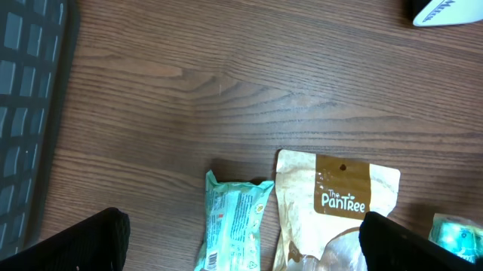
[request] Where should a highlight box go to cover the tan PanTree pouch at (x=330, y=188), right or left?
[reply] right
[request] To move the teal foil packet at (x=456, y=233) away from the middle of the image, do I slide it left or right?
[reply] right
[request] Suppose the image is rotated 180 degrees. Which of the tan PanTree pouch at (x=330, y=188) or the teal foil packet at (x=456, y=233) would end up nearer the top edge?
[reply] the teal foil packet
